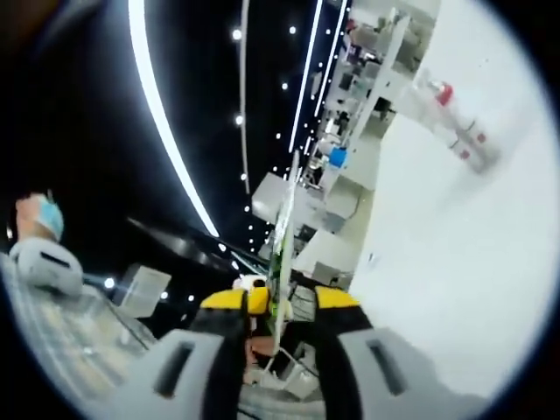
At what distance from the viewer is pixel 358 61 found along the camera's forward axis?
3.076m

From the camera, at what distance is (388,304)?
0.967 ft

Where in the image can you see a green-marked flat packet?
[282, 249]

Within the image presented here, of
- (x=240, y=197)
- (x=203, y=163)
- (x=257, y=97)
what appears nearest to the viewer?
(x=203, y=163)

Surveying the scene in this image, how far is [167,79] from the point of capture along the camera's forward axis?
146.9 centimetres

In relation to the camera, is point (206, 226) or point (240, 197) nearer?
point (206, 226)

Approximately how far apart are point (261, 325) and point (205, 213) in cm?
311.3

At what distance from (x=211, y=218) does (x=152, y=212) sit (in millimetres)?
1397

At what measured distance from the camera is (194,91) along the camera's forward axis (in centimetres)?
195.4

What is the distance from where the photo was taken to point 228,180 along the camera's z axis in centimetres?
388.2

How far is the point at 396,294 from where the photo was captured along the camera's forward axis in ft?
0.944

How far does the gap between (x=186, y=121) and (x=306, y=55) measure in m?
3.633

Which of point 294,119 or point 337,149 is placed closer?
point 337,149

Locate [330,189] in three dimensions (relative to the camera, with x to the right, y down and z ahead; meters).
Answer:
(0.967, -0.371, 3.441)

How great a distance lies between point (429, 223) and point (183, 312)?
5409mm

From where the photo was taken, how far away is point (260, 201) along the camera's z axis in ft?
16.064

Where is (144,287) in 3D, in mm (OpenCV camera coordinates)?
(-2010, 1172, 1984)

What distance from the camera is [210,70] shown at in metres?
1.934
